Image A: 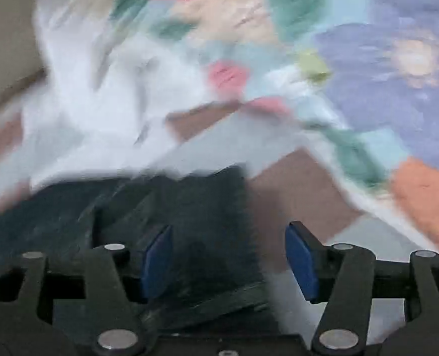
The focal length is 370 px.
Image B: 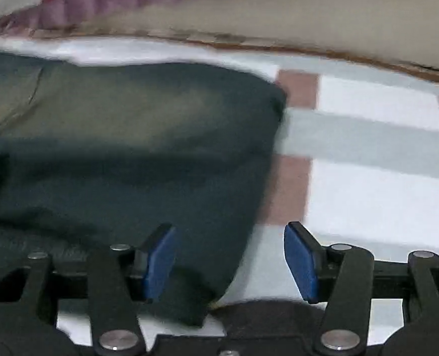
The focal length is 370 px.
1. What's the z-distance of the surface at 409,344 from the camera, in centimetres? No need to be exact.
5 cm.
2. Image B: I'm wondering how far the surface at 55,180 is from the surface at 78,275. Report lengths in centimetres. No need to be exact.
18 cm.
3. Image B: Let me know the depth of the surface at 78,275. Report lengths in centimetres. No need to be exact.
9 cm.
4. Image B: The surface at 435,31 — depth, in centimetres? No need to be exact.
34 cm.
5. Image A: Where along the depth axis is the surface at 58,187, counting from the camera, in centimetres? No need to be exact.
28 cm.
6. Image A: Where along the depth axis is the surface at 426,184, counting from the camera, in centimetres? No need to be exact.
18 cm.
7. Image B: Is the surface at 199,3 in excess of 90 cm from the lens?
No.
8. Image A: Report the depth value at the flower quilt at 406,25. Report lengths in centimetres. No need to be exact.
21 cm.
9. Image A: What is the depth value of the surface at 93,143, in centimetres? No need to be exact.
32 cm.
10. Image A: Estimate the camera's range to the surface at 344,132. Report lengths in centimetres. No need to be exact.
21 cm.
